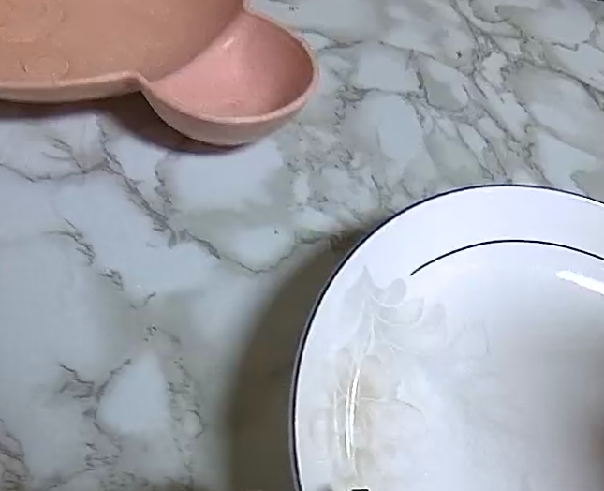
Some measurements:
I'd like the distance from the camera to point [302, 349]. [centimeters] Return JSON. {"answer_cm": 17.6}
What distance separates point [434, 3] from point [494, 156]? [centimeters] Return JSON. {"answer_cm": 13.3}
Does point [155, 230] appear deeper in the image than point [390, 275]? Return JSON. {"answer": true}
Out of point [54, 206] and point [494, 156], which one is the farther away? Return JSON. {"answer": "point [494, 156]"}
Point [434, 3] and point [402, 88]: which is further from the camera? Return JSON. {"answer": "point [434, 3]"}
